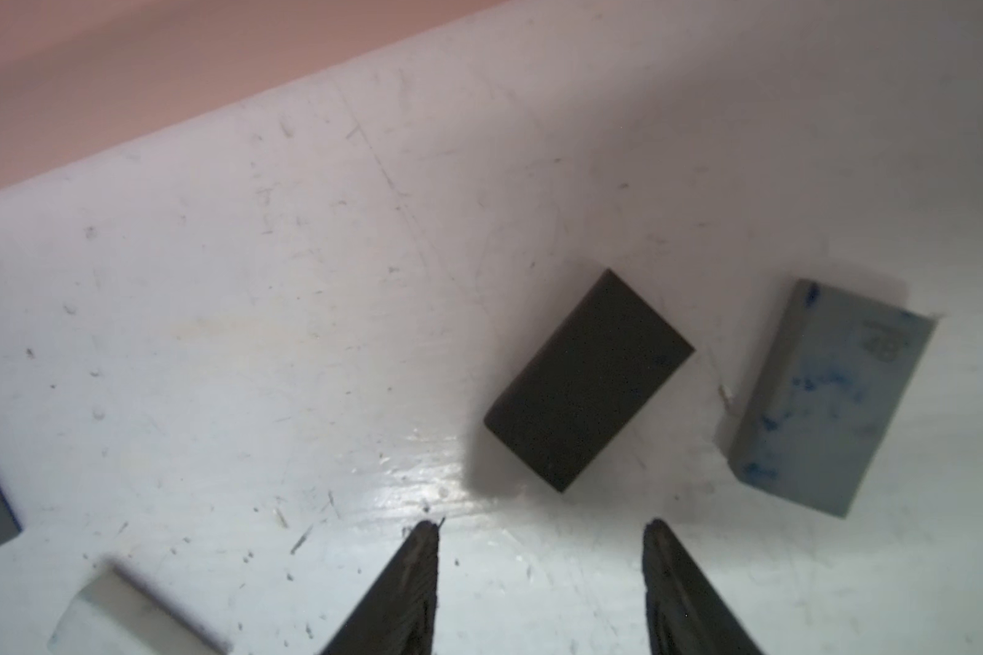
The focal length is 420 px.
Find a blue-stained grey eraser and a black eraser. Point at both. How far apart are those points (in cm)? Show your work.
Blue-stained grey eraser: pixel (828, 395), depth: about 8.9 cm
Black eraser: pixel (588, 383), depth: about 9.7 cm
Gap across the image: about 5.1 cm
Depth gap = 9.7 - 8.9 = 0.8 cm
Straight-line distance = sqrt(gap across the image^2 + depth gap^2) = sqrt(5.1^2 + 0.8^2) = 5.2 cm
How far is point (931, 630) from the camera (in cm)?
10.3
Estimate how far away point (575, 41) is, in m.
0.09
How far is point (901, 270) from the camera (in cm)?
9.1
